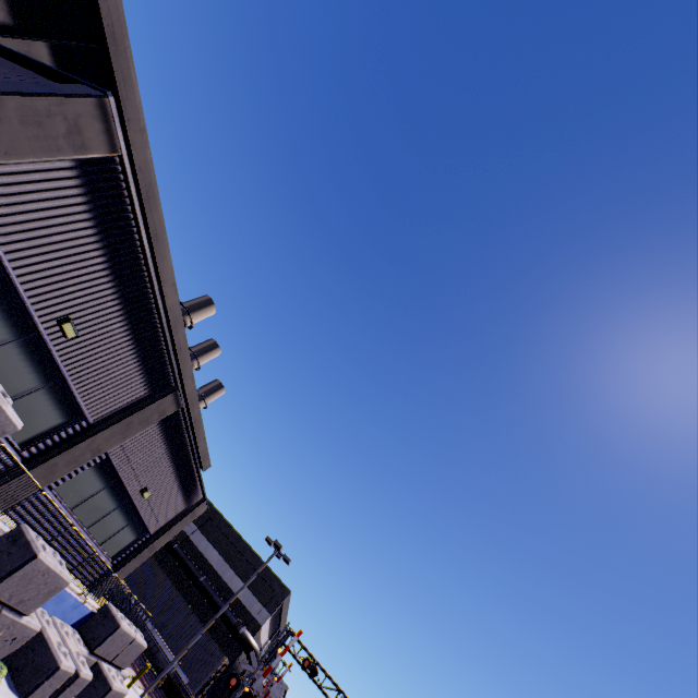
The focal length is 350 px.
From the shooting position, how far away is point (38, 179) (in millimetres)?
6398

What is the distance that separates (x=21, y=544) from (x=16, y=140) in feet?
26.2

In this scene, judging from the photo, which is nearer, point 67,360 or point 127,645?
point 67,360

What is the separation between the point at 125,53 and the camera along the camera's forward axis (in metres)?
12.0

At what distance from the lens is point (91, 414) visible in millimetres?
9766

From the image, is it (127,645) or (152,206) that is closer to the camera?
(127,645)

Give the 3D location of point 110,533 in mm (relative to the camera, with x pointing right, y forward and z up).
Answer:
(-9015, 13203, -6994)

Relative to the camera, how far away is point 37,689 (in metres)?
8.13

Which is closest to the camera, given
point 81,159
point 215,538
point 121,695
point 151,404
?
point 81,159

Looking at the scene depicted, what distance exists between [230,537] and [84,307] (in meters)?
34.4

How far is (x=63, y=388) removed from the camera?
351 inches

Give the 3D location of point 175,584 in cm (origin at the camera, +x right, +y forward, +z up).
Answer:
(-1598, 3206, -2159)

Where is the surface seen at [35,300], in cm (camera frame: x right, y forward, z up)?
(-659, 733, 102)

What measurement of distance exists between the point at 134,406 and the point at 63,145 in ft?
23.7

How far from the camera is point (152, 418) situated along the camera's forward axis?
37.2ft

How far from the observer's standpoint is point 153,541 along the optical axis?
15172 mm

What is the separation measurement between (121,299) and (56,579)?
22.2ft

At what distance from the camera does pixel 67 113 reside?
20.0 ft

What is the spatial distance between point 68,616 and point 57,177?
12.7 m

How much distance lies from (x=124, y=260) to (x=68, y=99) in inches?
127

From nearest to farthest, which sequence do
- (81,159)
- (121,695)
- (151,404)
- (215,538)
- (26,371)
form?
(81,159) → (26,371) → (151,404) → (121,695) → (215,538)

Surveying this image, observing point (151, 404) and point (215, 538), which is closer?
point (151, 404)

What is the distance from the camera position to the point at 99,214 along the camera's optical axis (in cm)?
743
